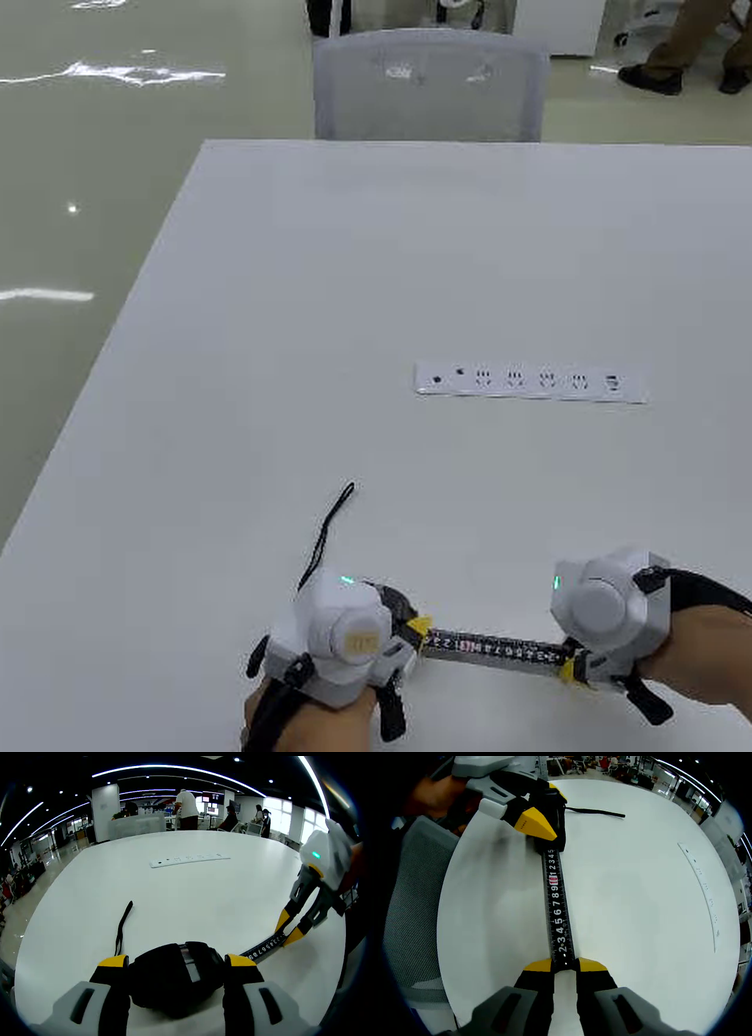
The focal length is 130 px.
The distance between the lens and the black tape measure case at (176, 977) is 0.075 m.
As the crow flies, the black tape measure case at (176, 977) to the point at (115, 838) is 1.010 m.
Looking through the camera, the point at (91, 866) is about 0.382 m away.
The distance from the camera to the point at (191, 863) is 0.388 m.
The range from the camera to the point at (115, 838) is 0.769 m.
